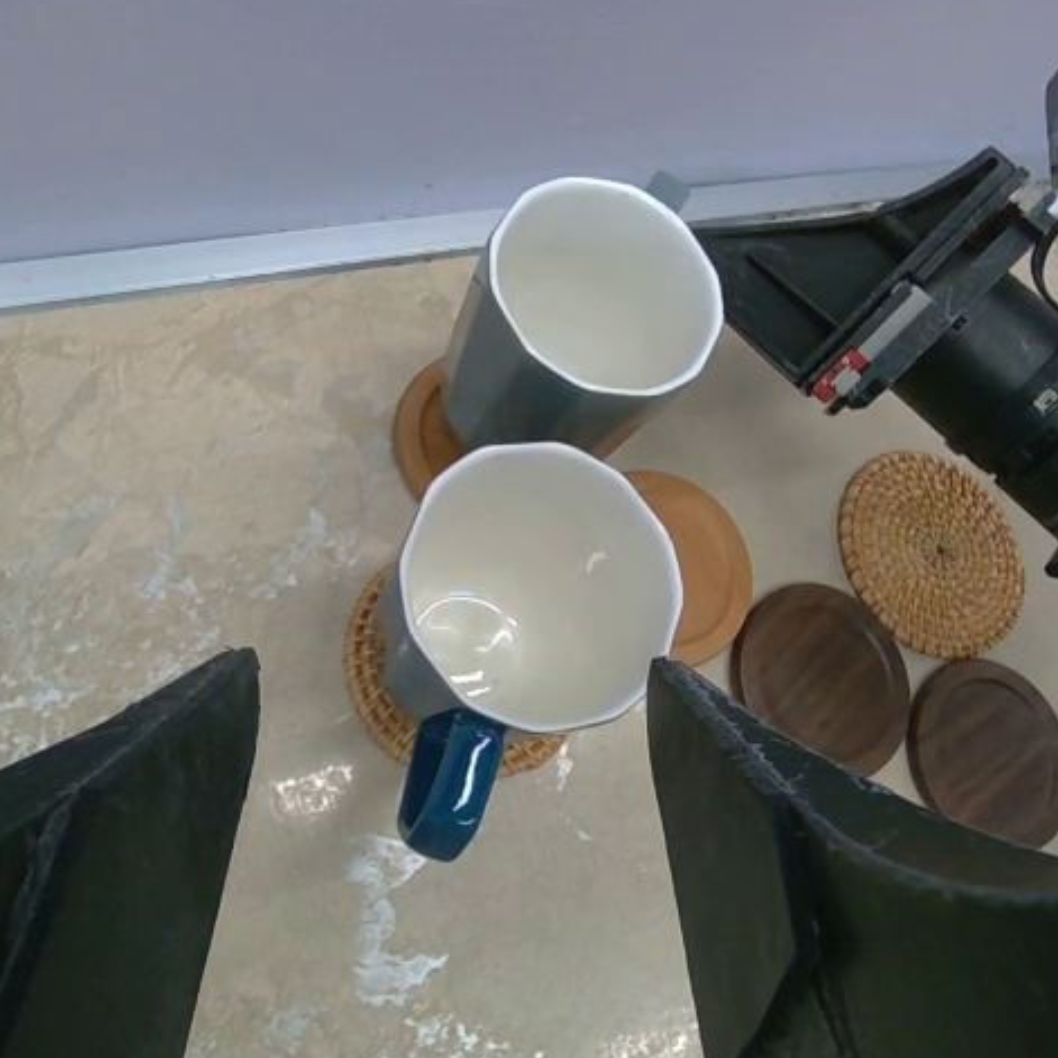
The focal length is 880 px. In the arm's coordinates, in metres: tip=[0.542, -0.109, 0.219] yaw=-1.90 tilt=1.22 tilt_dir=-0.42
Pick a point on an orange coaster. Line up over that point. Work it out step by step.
Orange coaster: at (713, 553)
Going straight down, the gripper lands at: (342, 785)
Error right in the picture: about 0.159 m
Error up in the picture: about 0.104 m
Picture right, in the arm's axes = (cos(yaw), sin(yaw)) = (cos(-1.90), sin(-1.90)) = (-0.323, -0.946)
Picture up, in the arm's axes = (-sin(yaw), cos(yaw)) = (0.946, -0.323)
Move = error right * picture right + error up * picture up = 0.159 * (-0.323, -0.946) + 0.104 * (0.946, -0.323) = (0.047, -0.184) m
New position = tip + move = (0.542, -0.109) + (0.047, -0.184) = (0.589, -0.293) m
Length of the move = sqrt(0.047^2 + (-0.184)^2) = 0.190 m
Lined up before the move (within 0.02 m)? 0.190 >= 0.02, so no
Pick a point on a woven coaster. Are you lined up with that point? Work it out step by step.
Woven coaster: at (926, 537)
Going straight down, the gripper lands at: (342, 785)
Error right in the picture: about 0.281 m
Error up in the picture: about 0.124 m
Picture right, in the arm's axes = (cos(yaw), sin(yaw)) = (cos(-1.90), sin(-1.90)) = (-0.323, -0.946)
Picture up, in the arm's axes = (-sin(yaw), cos(yaw)) = (0.946, -0.323)
Move = error right * picture right + error up * picture up = 0.281 * (-0.323, -0.946) + 0.124 * (0.946, -0.323) = (0.027, -0.306) m
New position = tip + move = (0.542, -0.109) + (0.027, -0.306) = (0.569, -0.415) m
Length of the move = sqrt(0.027^2 + (-0.306)^2) = 0.307 m
Lined up (within 0.02 m)? 0.307 >= 0.02, so no
